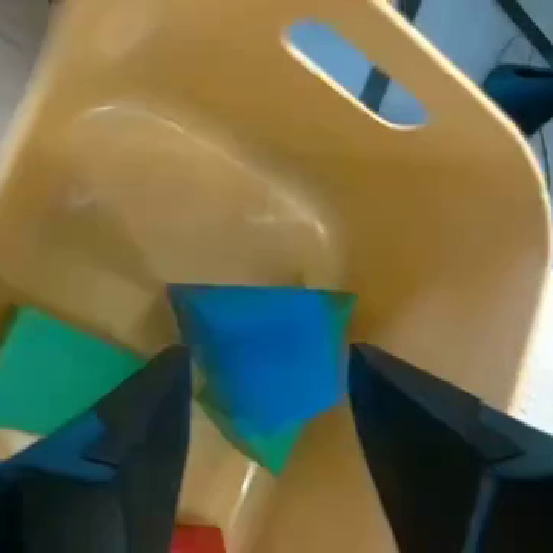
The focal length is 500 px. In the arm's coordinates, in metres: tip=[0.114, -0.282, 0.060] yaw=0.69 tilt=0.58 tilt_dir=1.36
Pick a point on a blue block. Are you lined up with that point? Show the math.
Blue block: at (257, 357)
Going straight down, the gripper lands at: (225, 348)
Error right in the picture: about 0.009 m
Error up in the picture: about -0.003 m
Picture right, in the arm's axes = (cos(yaw), sin(yaw)) = (cos(0.69), sin(0.69)) = (0.771, 0.637)
Picture up, in the arm's axes = (-sin(yaw), cos(yaw)) = (-0.637, 0.771)
Move = error right * picture right + error up * picture up = 0.009 * (0.771, 0.637) + (-0.003) * (-0.637, 0.771) = (0.009, 0.003) m
New position = tip + move = (0.114, -0.282) + (0.009, 0.003) = (0.123, -0.279) m
Distance to move = sqrt(0.009^2 + 0.003^2) = 0.009 m
Lined up (within 0.02 m)? 0.009 < 0.02, so yes
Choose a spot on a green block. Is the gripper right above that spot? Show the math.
Green block: at (43, 374)
Going straight down, the gripper lands at: (225, 348)
Error right in the picture: about -0.042 m
Error up in the picture: about -0.010 m
Picture right, in the arm's axes = (cos(yaw), sin(yaw)) = (cos(0.69), sin(0.69)) = (0.771, 0.637)
Picture up, in the arm's axes = (-sin(yaw), cos(yaw)) = (-0.637, 0.771)
Move = error right * picture right + error up * picture up = -0.042 * (0.771, 0.637) + (-0.010) * (-0.637, 0.771) = (-0.026, -0.034) m
New position = tip + move = (0.114, -0.282) + (-0.026, -0.034) = (0.088, -0.316) m
Distance to move = sqrt((-0.026)^2 + (-0.034)^2) = 0.043 m
Lined up (within 0.02 m)? 0.043 >= 0.02, so no
